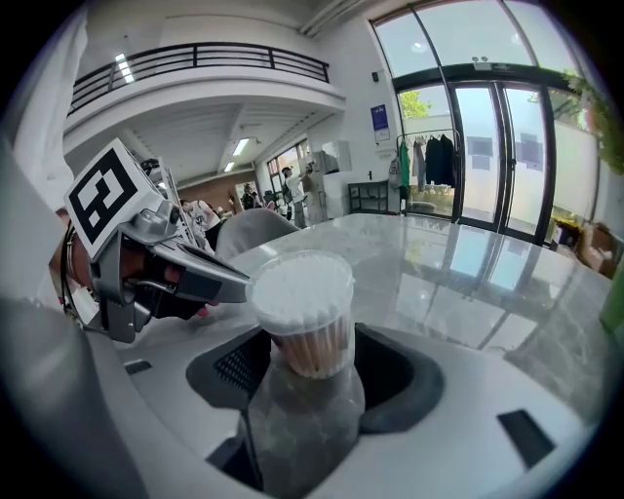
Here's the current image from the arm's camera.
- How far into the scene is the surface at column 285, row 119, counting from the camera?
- 2.8 m
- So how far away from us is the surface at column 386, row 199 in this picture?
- 2.5 m
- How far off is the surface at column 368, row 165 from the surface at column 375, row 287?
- 3.1 m
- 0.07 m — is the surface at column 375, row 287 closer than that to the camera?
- No
